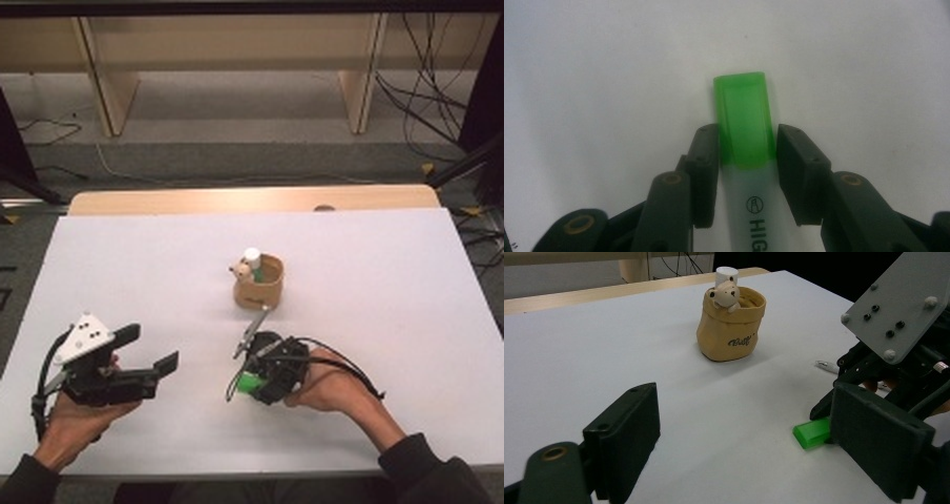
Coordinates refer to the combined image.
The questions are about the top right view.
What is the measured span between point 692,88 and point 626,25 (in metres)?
0.048

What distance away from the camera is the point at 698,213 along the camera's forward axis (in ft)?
0.236

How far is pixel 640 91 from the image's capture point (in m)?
0.114

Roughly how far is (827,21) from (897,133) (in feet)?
0.220

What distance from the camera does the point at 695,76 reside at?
115 mm

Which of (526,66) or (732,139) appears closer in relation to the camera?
(732,139)

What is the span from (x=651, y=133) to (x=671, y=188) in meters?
0.057

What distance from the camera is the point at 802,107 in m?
0.114

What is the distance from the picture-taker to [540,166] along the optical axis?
11.1 cm

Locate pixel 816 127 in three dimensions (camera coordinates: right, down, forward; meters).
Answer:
(0.045, 0.001, 0.114)

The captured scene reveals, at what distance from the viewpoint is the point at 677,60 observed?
0.380ft

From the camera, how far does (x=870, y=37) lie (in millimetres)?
117

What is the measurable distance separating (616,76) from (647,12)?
3.7 cm

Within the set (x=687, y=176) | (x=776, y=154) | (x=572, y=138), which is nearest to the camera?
(x=687, y=176)

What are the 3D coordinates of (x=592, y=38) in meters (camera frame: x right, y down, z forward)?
(-0.068, -0.045, 0.116)

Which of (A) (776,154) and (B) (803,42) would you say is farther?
(B) (803,42)

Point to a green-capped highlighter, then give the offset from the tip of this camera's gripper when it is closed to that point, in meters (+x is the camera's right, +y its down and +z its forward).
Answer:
(743, 121), offset (-0.002, -0.009, -0.014)

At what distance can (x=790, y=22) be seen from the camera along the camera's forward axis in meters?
0.118
